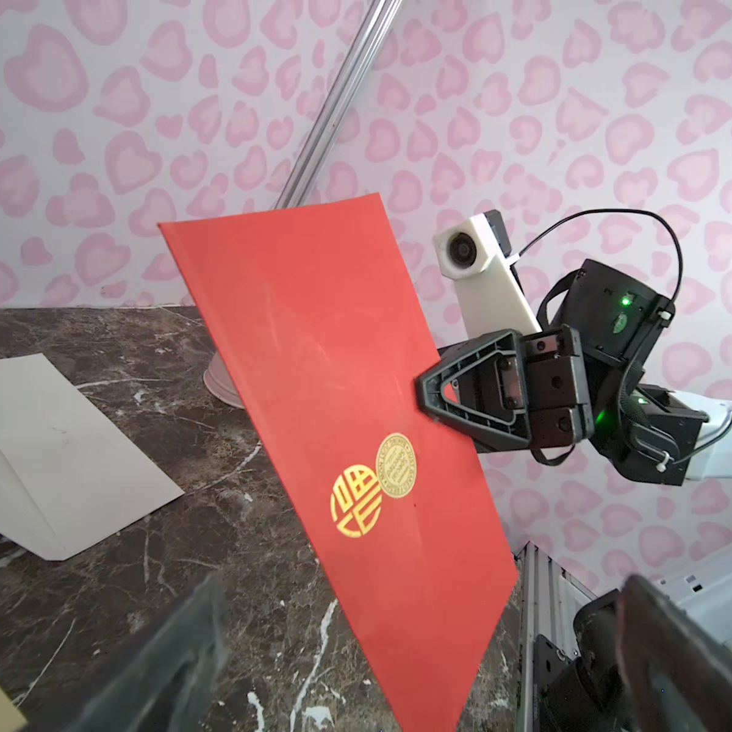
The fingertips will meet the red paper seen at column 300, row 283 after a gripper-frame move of 1.7 inches left, 1.7 inches up and 3.4 inches forward.
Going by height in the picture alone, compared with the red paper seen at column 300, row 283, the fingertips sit lower.
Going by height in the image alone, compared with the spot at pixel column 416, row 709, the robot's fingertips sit higher.
